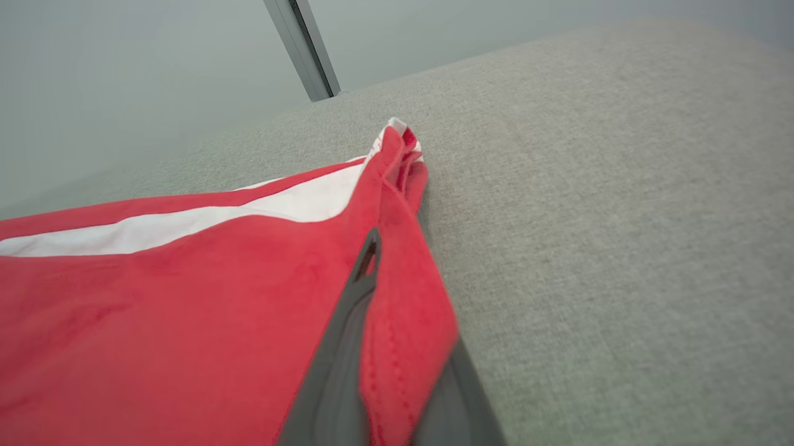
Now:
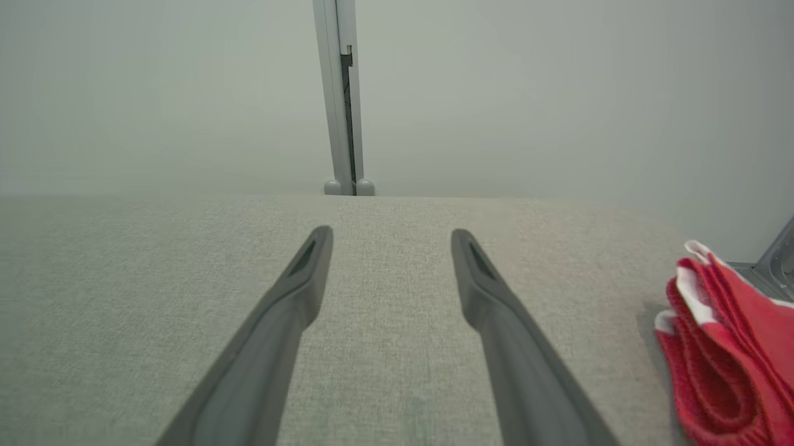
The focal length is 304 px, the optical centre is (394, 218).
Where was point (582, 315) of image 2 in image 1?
[611, 132]
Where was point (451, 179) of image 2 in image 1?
[436, 65]
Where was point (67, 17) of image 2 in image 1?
out of view
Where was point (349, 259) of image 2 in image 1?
[322, 154]
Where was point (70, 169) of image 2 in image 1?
[52, 176]
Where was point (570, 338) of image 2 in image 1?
[600, 158]
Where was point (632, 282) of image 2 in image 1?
[666, 84]
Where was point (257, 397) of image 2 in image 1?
on the gripper
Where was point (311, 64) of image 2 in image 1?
out of view
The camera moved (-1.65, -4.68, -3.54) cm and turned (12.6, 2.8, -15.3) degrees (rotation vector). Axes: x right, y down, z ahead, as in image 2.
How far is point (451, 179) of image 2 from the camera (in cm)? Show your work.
Same point in image 1: (436, 65)
Lens distortion: small
Without the rotation = (436, 65) rotated by (-12.6, -2.8, 15.3) degrees = (446, 154)
Shift in y = 154 - 179 = -25 px
Pixels from centre = 154 - 218 = -64 px
Depth = (focal length * move down - pixels from centre * move ahead) / shift = (304 * (-4.68) - (-64) * (-3.54)) / (-25) = (-1422.72 - 226.56) / (-25) = -1649.28 / (-25) = 66.0 cm
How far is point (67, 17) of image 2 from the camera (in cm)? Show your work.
Same point in image 1: out of view, so can't triangulate
Depth: about 51.0 cm
